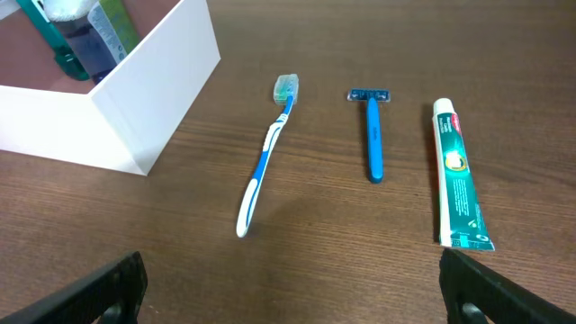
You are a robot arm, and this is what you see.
Query: If detections are sorted by top-left-origin y in ascending order, which comes first, the teal Colgate toothpaste tube at x=463, y=226 or the blue razor at x=373, y=95?
Result: the blue razor
Query: Would shifting the teal Colgate toothpaste tube at x=463, y=226 a little to the right in the picture bring it closer to the toothbrush at x=286, y=82 there?
Result: no
Query: From the camera's point of view, which way should the gripper move to get away from the blue razor at x=373, y=95, left or right?
Result: left
Query: Placing cropped thumbnails of the toothbrush at x=286, y=82 and the blue razor at x=373, y=95 side by side in their original left-to-right order, which would be at the right end, the toothbrush at x=286, y=82 or the blue razor at x=373, y=95?
Result: the blue razor
Query: If a curtain were drawn across the photo starting from the right edge, would the teal Colgate toothpaste tube at x=463, y=226 be hidden before the centre is?
Result: yes
Query: Would the teal Colgate toothpaste tube at x=463, y=226 have a smaller row number than the blue razor at x=373, y=95 in an image array where row 0 is the top?
Result: no
